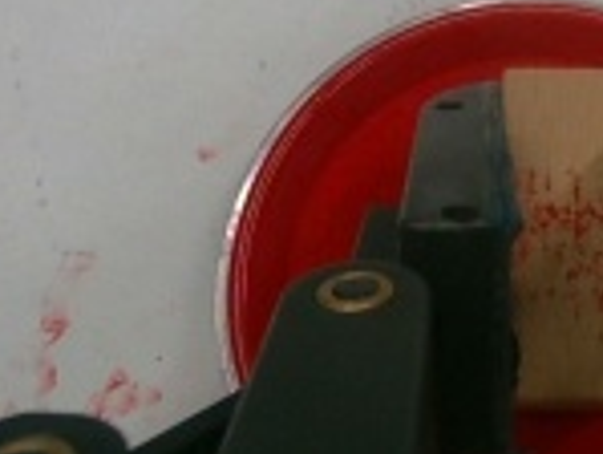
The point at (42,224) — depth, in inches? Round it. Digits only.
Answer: 6
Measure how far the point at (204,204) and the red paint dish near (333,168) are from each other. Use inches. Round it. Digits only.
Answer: 1
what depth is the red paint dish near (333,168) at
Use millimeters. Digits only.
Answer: 120
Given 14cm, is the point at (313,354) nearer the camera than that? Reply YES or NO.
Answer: YES
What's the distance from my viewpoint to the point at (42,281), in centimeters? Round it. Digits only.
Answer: 14
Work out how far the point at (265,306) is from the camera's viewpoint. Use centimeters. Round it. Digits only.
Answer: 12
